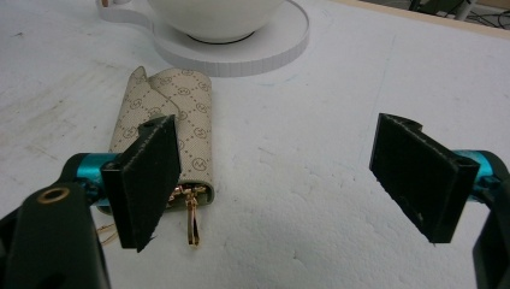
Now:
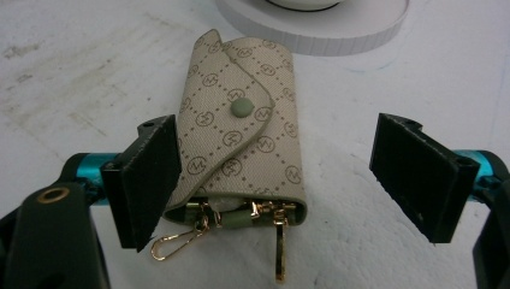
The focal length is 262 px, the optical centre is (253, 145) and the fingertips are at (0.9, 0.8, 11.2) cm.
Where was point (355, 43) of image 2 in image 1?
[264, 63]
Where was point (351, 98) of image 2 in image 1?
[262, 105]
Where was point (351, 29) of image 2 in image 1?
[262, 52]
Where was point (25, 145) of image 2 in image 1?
out of view
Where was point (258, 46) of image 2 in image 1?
[177, 74]
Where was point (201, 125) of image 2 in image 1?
[127, 137]
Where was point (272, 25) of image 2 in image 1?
[195, 58]
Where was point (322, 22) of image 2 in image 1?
[239, 50]
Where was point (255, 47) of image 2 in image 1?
[175, 76]
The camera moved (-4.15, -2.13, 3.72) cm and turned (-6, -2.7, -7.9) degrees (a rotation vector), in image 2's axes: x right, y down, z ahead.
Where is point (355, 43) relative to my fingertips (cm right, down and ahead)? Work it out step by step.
Match in image 1: (264, 63)
Lens distortion: small
With the camera's turn undone = (264, 63) rotated by (6, 2.7, 7.9) degrees = (291, 35)
Parallax in x = 291 - 355 = -64 px
Pixels from centre = 291 - 253 = 38 px
Depth = (focal length * move right - pixels from centre * move ahead) / parallax = (262 * (-4.15) - 38 * 3.72) / (-64) = (-1087.3 - 141.36) / (-64) = -1228.66 / (-64) = 19.2 cm
Right of the camera = (x - centre x) * depth / focal length = (355 - 253) * 19.2 / 262 = 7.5 cm
Down from the camera = (y - centre y) * depth / focal length = (43 - 145) * 19.2 / 262 = -7.5 cm
From the fingertips = (right, down, depth) - fingertips = (7.5, -7.5, 19.2) - (0.9, 0.8, 11.2) = (6.6, -8.3, 8.0) cm
Between the fingers? no
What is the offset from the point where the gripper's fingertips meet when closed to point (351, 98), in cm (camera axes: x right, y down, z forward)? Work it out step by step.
Match in image 1: (262, 105)
Lens distortion: small
With the camera's turn undone = (262, 105) rotated by (6, 2.7, 7.9) degrees = (282, 79)
Parallax in x = 282 - 351 = -69 px
Pixels from centre = 282 - 253 = 29 px
Depth = (focal length * move right - pixels from centre * move ahead) / parallax = (262 * (-4.15) - 29 * 3.72) / (-69) = (-1087.3 - 107.88) / (-69) = -1195.18 / (-69) = 17.3 cm
Right of the camera = (x - centre x) * depth / focal length = (351 - 253) * 17.3 / 262 = 6.5 cm
Down from the camera = (y - centre y) * depth / focal length = (98 - 145) * 17.3 / 262 = -3.1 cm
From the fingertips = (right, down, depth) - fingertips = (6.5, -3.1, 17.3) - (0.9, 0.8, 11.2) = (5.6, -3.9, 6.1) cm
Between the fingers? no
